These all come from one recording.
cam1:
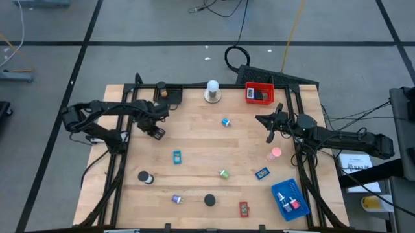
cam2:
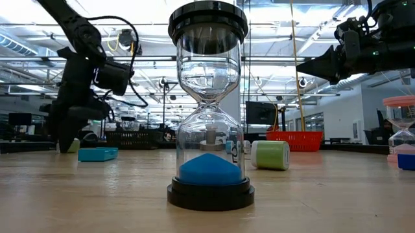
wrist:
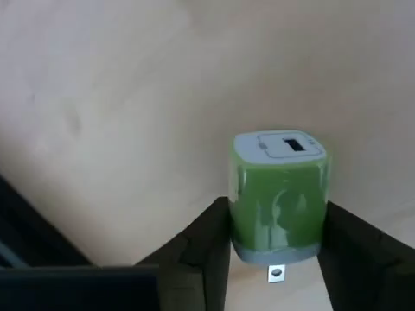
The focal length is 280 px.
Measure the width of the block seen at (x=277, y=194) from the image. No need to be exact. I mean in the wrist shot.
3 centimetres
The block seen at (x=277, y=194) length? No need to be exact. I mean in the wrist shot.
4 centimetres
